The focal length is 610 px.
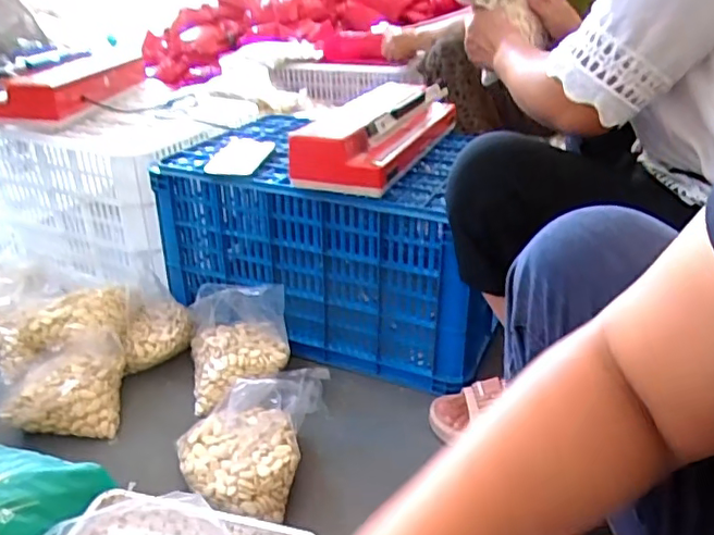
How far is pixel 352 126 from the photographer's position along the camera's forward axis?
1.136 metres

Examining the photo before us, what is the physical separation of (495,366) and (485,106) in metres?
0.650

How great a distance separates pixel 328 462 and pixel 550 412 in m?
0.543

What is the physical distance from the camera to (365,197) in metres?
0.851

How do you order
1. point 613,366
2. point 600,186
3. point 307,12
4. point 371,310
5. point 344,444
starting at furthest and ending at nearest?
1. point 307,12
2. point 371,310
3. point 344,444
4. point 600,186
5. point 613,366

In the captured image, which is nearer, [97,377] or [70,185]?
[97,377]

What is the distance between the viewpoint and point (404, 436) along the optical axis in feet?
2.889

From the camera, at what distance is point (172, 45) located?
219.4 cm

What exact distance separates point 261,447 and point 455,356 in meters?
0.319

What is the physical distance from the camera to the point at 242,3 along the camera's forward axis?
230.9cm

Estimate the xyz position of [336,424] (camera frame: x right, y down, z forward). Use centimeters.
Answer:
(-2.9, 22.5, 87.7)

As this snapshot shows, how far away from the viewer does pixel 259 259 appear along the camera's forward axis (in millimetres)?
1010

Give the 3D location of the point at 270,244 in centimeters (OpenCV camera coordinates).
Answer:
(-13.8, -3.7, 98.0)

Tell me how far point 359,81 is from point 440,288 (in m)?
1.107

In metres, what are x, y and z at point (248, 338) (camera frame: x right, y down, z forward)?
(-0.168, 0.111, 0.956)

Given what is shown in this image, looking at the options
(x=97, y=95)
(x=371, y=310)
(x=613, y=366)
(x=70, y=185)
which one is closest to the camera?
(x=613, y=366)

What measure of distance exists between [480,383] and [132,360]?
21.33 inches

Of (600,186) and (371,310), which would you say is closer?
(600,186)

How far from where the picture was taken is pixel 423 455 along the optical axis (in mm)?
857

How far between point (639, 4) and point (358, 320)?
0.575 meters

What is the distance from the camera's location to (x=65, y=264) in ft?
3.913

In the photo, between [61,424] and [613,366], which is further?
[61,424]

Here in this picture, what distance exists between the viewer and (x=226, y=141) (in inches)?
43.88
